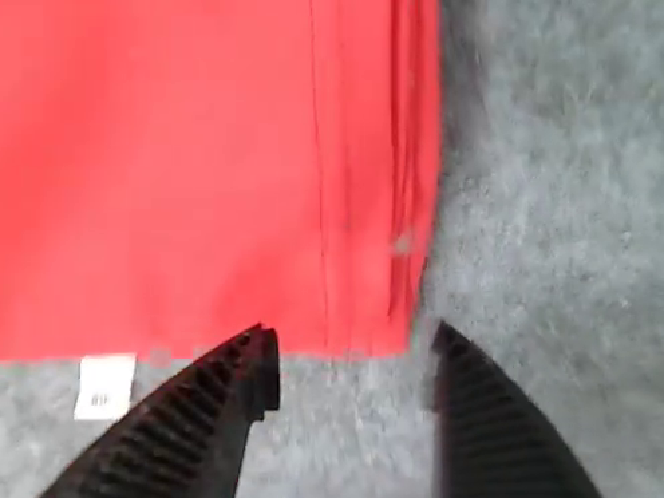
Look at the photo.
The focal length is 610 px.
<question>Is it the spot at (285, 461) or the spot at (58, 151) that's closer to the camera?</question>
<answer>The spot at (58, 151).</answer>
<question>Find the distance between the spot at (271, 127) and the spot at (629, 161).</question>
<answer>About 0.096 m.</answer>
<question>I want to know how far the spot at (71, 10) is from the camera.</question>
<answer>About 0.153 m.</answer>
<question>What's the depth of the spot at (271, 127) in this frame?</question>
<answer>About 0.157 m.</answer>
